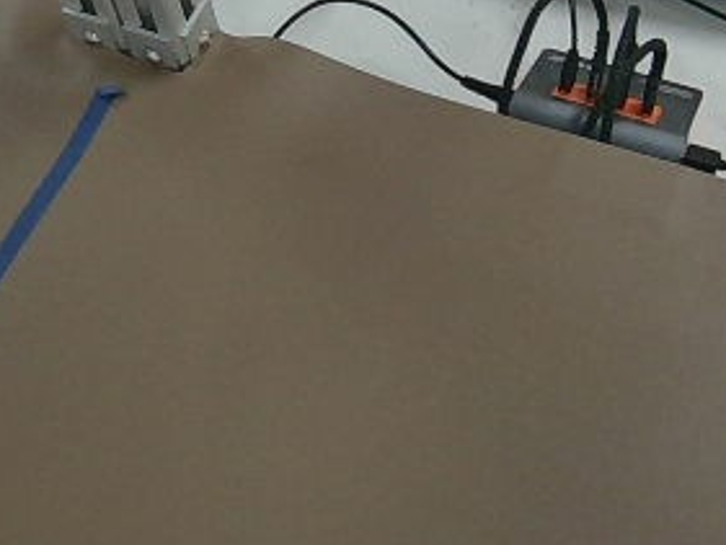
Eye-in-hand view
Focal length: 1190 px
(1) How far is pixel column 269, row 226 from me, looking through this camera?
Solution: 52.2 cm
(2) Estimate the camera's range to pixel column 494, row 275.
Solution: 50.1 cm
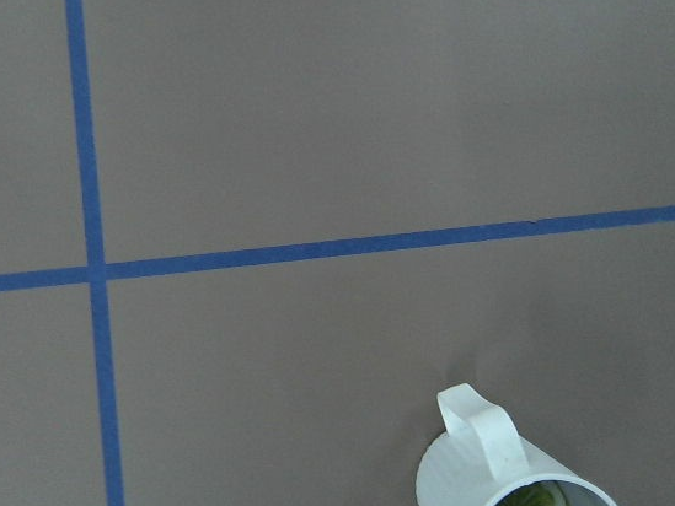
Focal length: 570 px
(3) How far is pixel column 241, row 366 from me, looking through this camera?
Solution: 34.3 cm
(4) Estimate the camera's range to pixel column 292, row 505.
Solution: 34.5 cm
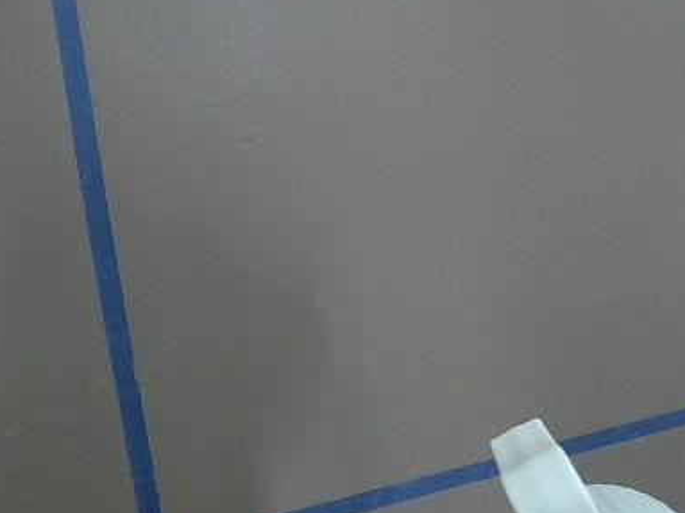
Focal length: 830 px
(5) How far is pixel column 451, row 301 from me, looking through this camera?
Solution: 43.8 cm
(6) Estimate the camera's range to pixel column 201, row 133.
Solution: 39.9 cm
